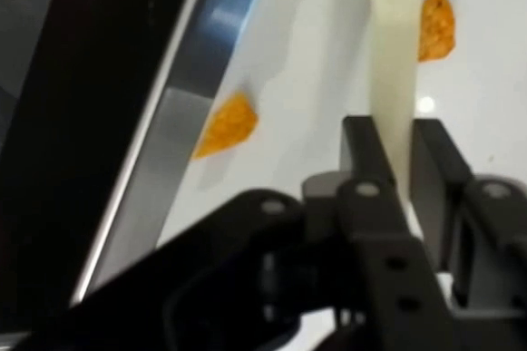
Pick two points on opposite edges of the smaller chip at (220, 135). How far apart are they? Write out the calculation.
Real size ≈ 2.0 cm
Opposite edges: (200, 158), (250, 104)
Apparent size = √((250 - 200)² + (158 - 104)²) = 74 px
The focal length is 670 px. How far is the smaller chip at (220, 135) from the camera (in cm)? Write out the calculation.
Depth = focal length · real size / apparent size = 670 · 2.0 / 74 = 18.1 cm
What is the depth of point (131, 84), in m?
0.17
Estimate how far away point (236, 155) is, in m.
0.19
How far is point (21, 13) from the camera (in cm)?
37.3
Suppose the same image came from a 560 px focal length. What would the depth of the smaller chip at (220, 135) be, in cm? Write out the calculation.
Depth = focal length · real size / apparent size = 560 · 2.0 / 74 = 15.1 cm
